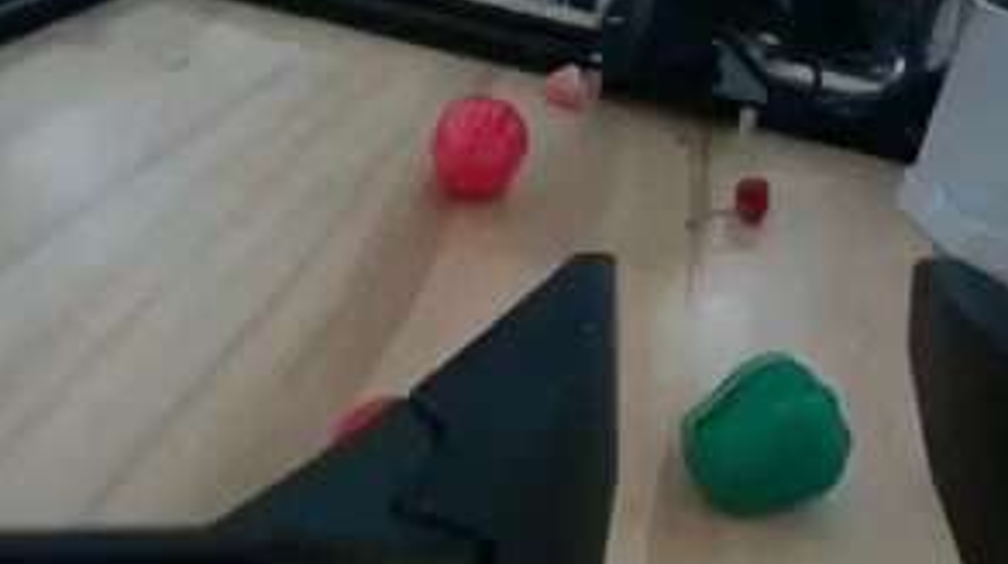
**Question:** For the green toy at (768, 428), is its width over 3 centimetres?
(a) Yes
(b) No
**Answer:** a

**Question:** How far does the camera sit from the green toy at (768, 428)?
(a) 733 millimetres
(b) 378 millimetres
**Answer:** b

